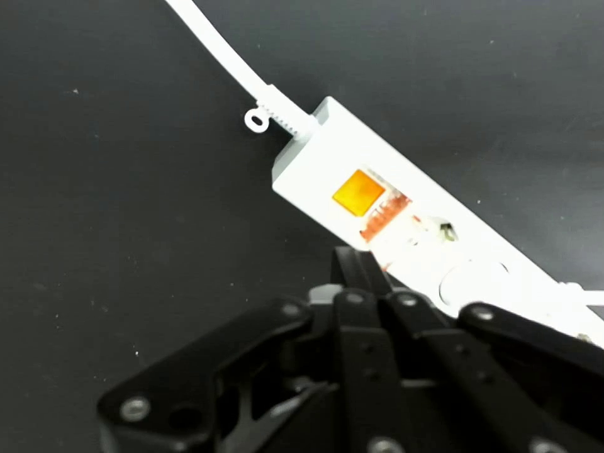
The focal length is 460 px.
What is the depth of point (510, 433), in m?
0.07
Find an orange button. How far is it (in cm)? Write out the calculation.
Location: (358, 192)
Endpoints: (345, 209), (371, 178)
Size in pixels = sqrt((371 - 345)^2 + (209 - 178)^2) = 40 px
Real size ≈ 2.1 cm
Depth = focal length * real size / size in pixels = 460 * 2.1 / 40 = 24.1 cm
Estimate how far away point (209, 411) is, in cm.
8.7
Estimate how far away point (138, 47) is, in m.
0.24
